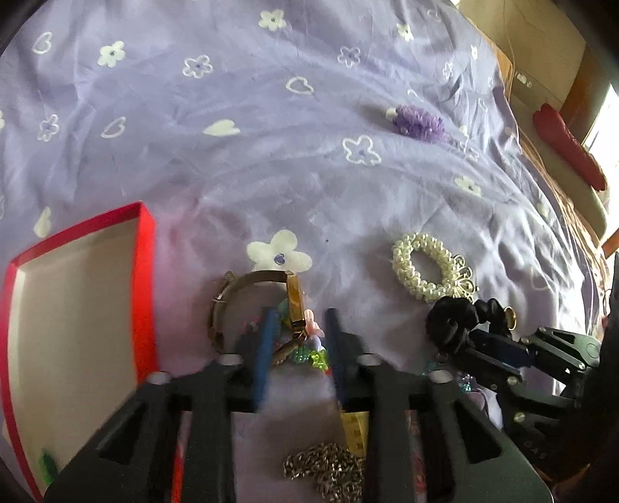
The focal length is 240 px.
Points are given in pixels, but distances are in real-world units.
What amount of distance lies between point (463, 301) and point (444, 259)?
0.140 ft

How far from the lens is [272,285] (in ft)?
0.493

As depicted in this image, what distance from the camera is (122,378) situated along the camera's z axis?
0.107 metres

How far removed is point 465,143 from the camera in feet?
1.021

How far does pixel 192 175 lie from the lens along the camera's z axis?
0.180m

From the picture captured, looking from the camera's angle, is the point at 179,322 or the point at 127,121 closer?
the point at 179,322

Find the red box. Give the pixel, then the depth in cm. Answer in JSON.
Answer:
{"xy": [145, 279], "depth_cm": 12.8}

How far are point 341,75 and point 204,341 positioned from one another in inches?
15.36

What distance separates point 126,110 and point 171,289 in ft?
0.816

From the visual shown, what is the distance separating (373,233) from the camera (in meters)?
0.174

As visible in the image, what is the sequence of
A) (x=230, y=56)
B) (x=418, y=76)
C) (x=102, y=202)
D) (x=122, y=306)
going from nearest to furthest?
1. (x=122, y=306)
2. (x=102, y=202)
3. (x=230, y=56)
4. (x=418, y=76)

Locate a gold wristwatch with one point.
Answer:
(263,306)

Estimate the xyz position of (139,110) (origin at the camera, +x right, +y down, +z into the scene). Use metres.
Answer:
(-0.194, -0.175, 0.204)

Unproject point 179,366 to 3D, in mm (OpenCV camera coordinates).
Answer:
(-71, 67, 119)

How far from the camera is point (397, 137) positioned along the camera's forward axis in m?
0.242

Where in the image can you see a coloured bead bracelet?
(312, 350)

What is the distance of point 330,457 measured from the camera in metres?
0.098

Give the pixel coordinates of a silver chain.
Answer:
[329,470]

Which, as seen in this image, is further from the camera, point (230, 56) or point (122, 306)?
point (230, 56)

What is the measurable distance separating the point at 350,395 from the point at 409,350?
0.093 meters

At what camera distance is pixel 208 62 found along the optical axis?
23.6 centimetres
